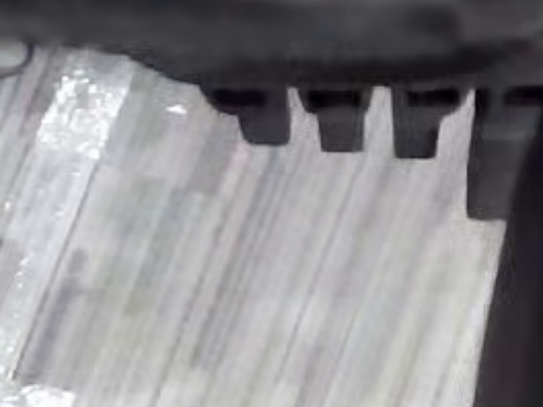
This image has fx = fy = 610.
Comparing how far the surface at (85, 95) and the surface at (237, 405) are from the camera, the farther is the surface at (237, 405).
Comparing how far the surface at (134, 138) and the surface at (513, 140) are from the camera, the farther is the surface at (134, 138).
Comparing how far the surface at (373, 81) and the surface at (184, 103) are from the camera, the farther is the surface at (184, 103).
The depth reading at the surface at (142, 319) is 69cm.
